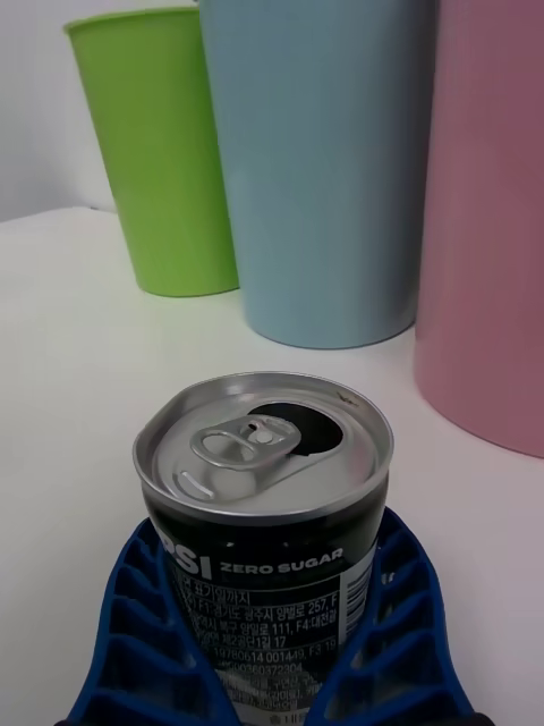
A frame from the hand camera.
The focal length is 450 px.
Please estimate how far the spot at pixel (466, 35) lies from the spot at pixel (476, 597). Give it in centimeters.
21.8
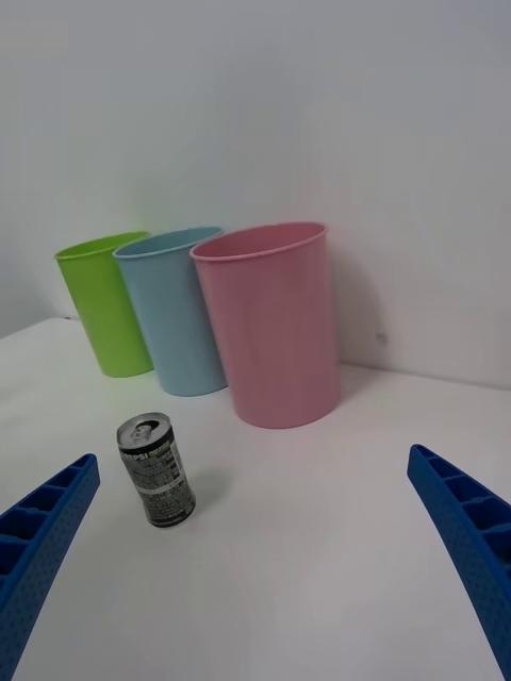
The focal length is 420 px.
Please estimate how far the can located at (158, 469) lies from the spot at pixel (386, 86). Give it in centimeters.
45.5
